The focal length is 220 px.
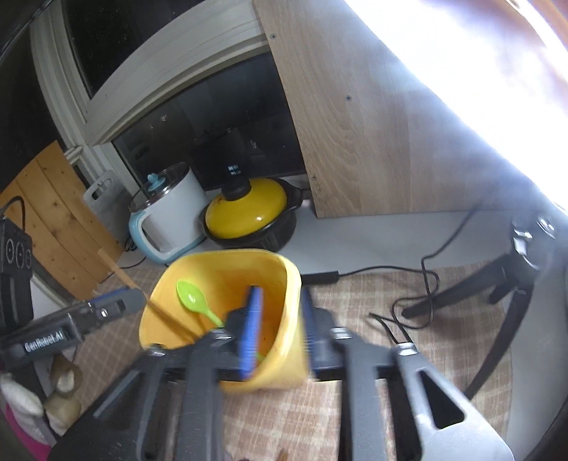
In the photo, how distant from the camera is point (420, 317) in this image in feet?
0.706

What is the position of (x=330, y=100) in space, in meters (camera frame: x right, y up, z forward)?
(0.069, 0.189, 0.259)

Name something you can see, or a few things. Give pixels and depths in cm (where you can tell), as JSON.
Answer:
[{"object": "chopstick", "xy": [123, 275]}, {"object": "green spoon", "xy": [194, 301], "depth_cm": 18.0}, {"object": "yellow container", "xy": [220, 264], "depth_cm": 19.4}]

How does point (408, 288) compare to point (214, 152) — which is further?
point (214, 152)

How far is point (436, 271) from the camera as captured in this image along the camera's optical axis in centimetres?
24.7

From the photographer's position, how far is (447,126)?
219 millimetres

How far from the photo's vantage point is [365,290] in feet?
0.886

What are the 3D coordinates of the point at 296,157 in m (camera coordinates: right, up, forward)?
(0.035, 0.170, 0.460)

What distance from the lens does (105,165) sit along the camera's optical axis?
0.510 meters

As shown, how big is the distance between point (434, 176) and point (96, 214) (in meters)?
0.838

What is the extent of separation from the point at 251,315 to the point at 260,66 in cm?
41.9

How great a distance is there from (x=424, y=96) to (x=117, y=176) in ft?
2.676

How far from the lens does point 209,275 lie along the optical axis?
0.197 meters

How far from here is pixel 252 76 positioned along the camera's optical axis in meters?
0.338

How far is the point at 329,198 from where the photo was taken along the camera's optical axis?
367mm

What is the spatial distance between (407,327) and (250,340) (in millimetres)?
224

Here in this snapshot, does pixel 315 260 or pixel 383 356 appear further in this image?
pixel 315 260

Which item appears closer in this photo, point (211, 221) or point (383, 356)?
point (383, 356)
